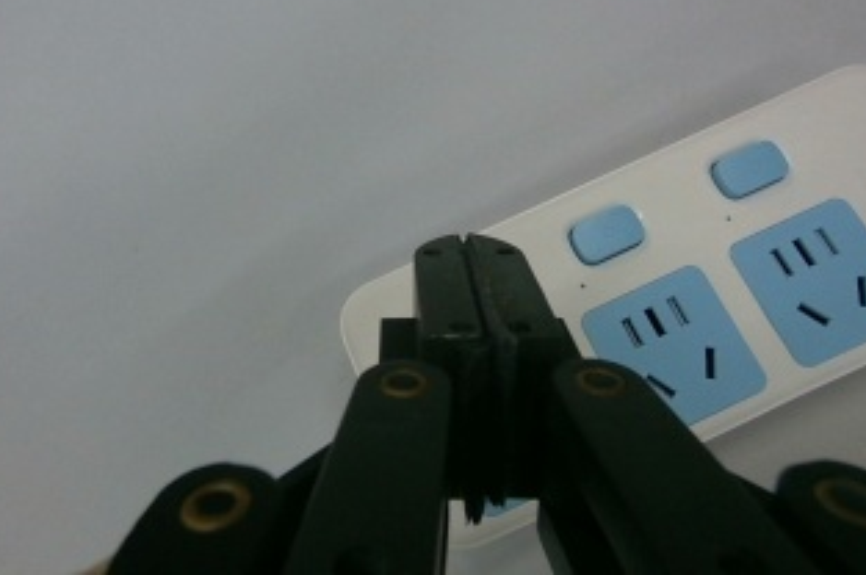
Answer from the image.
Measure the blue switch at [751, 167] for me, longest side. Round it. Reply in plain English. The estimate for the length of the blue switch at [751, 167] is 2 cm.
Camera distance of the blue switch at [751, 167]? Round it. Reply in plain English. From where the picture was taken, the blue switch at [751, 167] is about 16 cm away.
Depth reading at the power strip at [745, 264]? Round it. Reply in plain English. The power strip at [745, 264] is at a depth of 15 cm.
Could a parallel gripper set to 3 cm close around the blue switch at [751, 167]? Yes.
